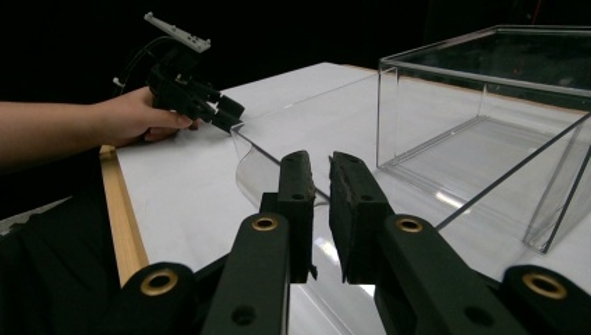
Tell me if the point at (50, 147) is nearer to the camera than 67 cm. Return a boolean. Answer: true
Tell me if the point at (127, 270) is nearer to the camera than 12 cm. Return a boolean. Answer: false
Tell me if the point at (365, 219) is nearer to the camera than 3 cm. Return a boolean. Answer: false
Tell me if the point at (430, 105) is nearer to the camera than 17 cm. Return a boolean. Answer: false
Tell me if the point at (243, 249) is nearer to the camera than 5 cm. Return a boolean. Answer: false
